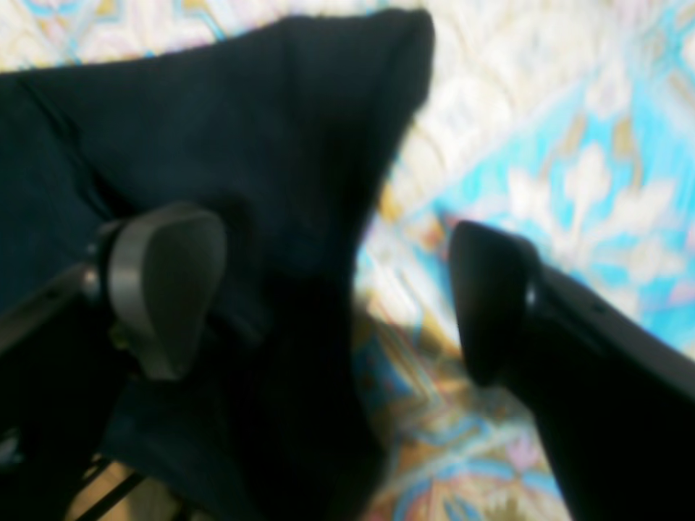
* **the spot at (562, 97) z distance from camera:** 13.3 centimetres
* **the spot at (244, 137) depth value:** 12.9 centimetres
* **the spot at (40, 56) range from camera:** 19.3 centimetres
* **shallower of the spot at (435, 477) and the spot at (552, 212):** The spot at (552, 212)
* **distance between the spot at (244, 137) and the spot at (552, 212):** 10.6 centimetres
